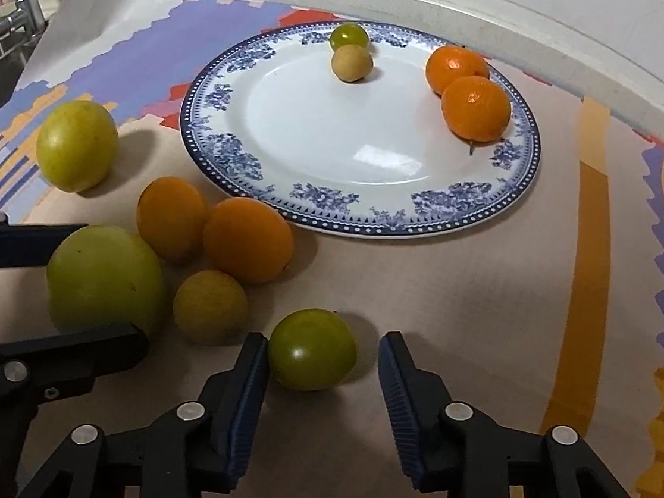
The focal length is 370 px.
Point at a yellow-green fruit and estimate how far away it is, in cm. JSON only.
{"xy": [210, 305], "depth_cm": 11.8}
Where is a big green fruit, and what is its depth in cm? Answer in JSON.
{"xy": [105, 275], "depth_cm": 10.3}
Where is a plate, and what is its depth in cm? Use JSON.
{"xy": [366, 157], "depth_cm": 18.7}
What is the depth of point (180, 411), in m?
0.07
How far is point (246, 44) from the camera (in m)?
0.24
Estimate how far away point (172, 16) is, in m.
0.33
